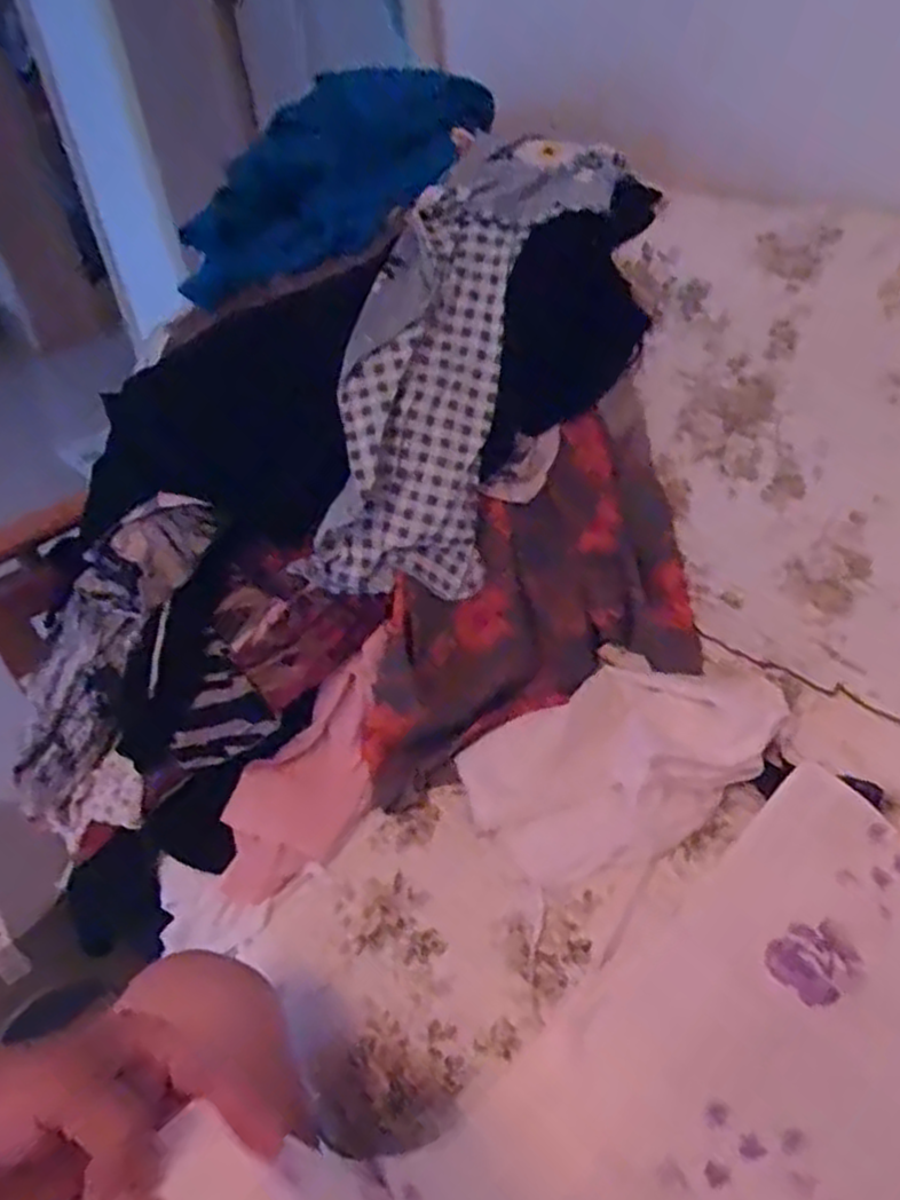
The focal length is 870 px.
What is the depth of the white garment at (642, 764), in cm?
80.8
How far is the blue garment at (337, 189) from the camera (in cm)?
92.2
